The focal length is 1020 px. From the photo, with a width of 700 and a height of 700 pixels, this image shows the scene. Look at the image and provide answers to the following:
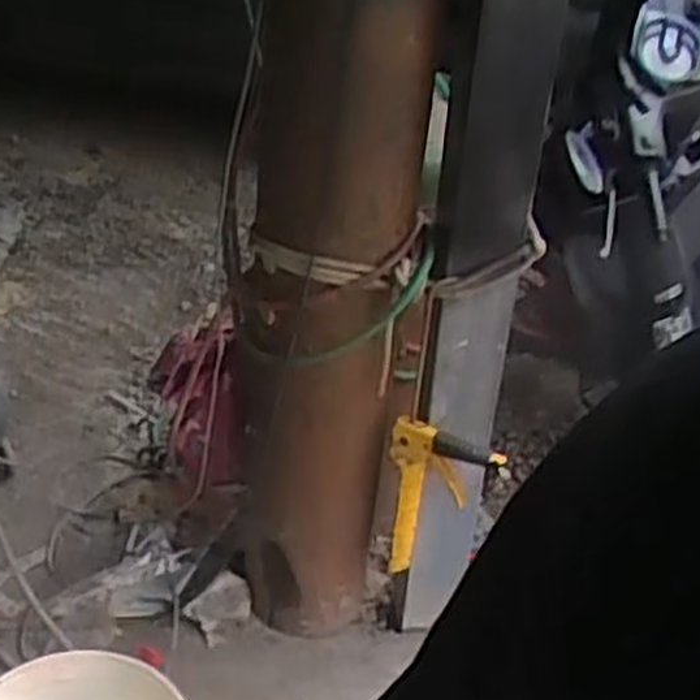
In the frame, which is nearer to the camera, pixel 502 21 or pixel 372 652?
pixel 502 21

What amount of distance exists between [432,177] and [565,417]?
120.2 cm

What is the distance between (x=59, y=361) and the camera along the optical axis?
2.55 metres

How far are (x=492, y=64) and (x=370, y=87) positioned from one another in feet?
0.48

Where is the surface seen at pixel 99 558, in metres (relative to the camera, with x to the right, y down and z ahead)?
(-0.490, 0.409, 1.967)

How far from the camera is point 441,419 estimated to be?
157.3 centimetres

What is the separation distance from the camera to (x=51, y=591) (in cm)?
188.6

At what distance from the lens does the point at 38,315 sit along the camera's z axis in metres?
2.75

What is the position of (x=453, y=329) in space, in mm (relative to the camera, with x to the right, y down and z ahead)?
(144, -28, 1452)

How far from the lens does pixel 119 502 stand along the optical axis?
6.785 feet

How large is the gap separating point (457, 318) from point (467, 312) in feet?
0.07

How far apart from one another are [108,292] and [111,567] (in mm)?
1114

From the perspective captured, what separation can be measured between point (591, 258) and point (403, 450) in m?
0.56

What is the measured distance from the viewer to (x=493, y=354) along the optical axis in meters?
1.53

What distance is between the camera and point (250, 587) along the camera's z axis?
5.622ft

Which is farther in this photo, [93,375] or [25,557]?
[93,375]

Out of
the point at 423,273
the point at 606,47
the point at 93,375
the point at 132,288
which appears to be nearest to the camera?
the point at 423,273

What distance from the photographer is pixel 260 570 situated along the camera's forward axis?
1.69m

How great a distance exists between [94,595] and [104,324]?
3.328 feet

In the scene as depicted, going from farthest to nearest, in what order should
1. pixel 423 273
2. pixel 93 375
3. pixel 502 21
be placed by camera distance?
pixel 93 375
pixel 423 273
pixel 502 21

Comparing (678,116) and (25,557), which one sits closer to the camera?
(678,116)

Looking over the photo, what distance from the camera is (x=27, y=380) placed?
97.02 inches

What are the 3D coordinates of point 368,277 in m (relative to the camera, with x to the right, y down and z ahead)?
(0.024, -0.096, 1.378)
